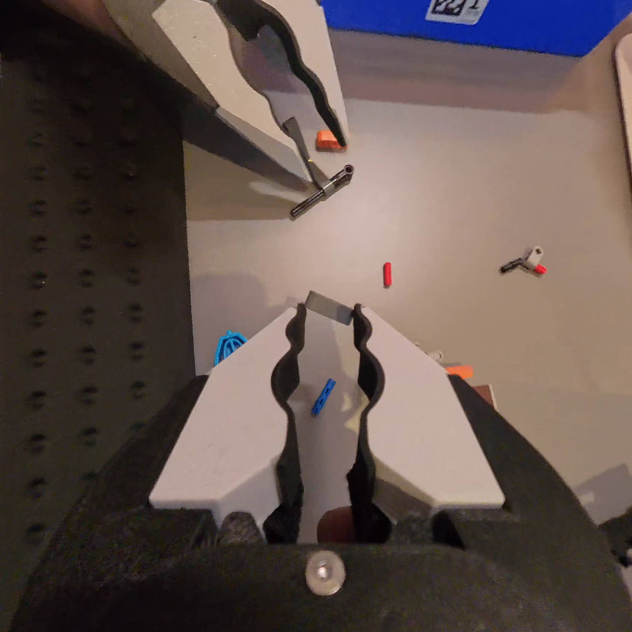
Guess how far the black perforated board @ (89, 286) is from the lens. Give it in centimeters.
Somewhere near 19.4cm.
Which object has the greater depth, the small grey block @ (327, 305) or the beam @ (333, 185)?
That's the beam.
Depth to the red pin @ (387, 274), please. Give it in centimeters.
22.8cm from the camera.
